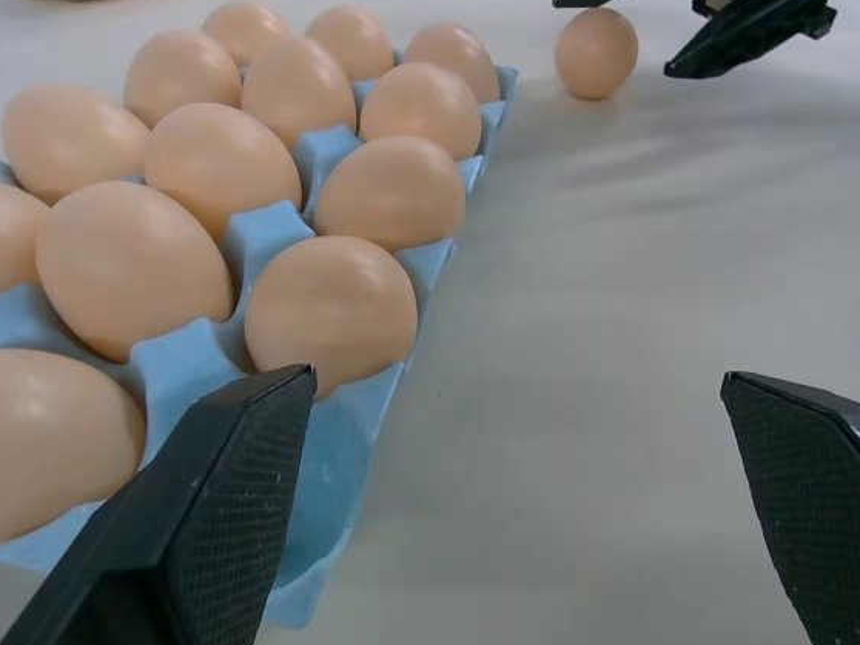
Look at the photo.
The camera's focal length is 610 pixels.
**If this photo were flipped vertically, which side would the loose egg at pixel (597, 53) be on, right or left?**
right

**Drag the loose egg at pixel (597, 53) horizontally toward the nearest side edge of the frame. Which of its sides is at the front, left or right?**
right

